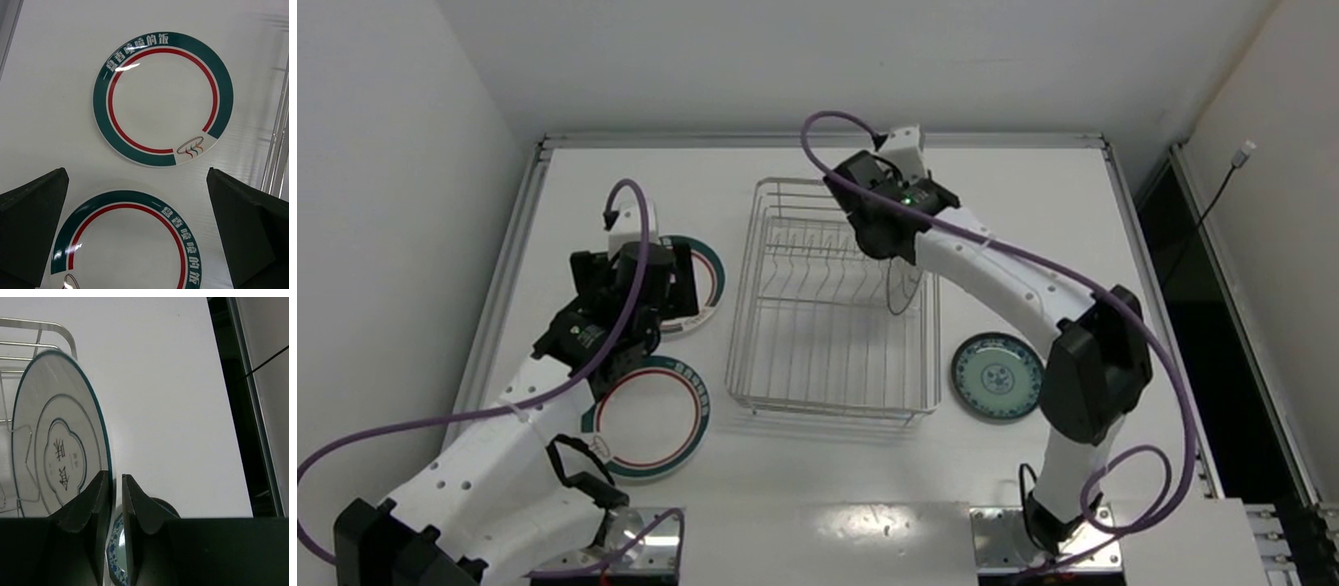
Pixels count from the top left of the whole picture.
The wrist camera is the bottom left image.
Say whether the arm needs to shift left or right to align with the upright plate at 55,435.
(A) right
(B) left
(B)
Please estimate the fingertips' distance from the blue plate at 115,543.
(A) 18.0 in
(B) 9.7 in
(B)
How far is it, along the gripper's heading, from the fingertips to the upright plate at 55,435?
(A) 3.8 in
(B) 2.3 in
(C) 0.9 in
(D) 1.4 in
(B)
